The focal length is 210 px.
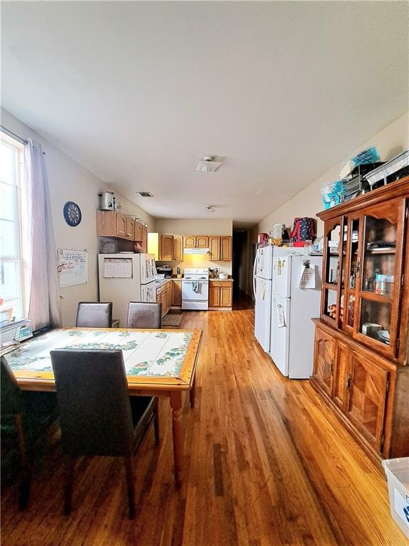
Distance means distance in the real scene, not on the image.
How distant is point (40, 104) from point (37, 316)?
1768 millimetres

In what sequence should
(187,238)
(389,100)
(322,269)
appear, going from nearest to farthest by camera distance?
(389,100) → (322,269) → (187,238)

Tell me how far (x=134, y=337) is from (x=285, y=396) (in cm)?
166

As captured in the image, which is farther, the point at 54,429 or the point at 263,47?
the point at 54,429

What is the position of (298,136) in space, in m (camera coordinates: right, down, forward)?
(0.87, -1.27, 1.98)

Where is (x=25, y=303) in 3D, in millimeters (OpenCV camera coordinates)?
(-1695, 293, 2023)

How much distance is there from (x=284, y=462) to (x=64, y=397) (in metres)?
1.50

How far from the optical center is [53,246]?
213 centimetres

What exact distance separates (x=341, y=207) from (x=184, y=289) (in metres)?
4.47

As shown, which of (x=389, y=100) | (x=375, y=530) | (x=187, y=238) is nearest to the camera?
(x=375, y=530)

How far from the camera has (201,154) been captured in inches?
93.6

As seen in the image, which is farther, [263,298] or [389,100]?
[263,298]

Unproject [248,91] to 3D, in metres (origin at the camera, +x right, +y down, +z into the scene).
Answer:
(0.30, -1.24, 1.46)

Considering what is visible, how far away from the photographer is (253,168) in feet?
8.89

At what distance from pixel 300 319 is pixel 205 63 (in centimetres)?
246

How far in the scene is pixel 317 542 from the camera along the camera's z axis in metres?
1.06

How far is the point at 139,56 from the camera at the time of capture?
122 cm

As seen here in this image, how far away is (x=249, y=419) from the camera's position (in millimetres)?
1880

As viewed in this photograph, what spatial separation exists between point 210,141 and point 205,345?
9.38ft

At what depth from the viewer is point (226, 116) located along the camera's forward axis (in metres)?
1.73

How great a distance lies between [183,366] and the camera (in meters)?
1.38

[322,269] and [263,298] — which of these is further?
[263,298]

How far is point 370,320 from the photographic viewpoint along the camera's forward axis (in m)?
1.68
